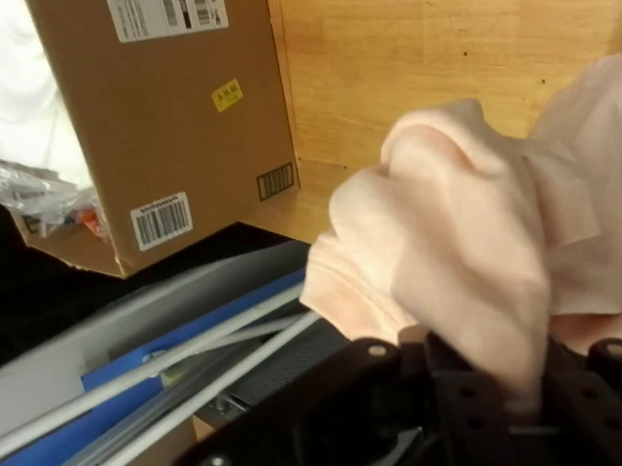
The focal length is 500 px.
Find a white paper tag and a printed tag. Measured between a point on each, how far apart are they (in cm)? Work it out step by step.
White paper tag: pixel (148, 19), depth ≈ 54.2 cm
Printed tag: pixel (160, 219), depth ≈ 60.8 cm
Offset across the image ≈ 21.3 cm
Depth offset = 60.8 - 54.2 = 6.6 cm
Distance = √(offset across the image² + depth offset²) = √(21.3² + 6.6²) = 22.3 cm
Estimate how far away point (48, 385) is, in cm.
127.6
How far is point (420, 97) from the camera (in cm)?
61.9
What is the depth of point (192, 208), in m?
0.644
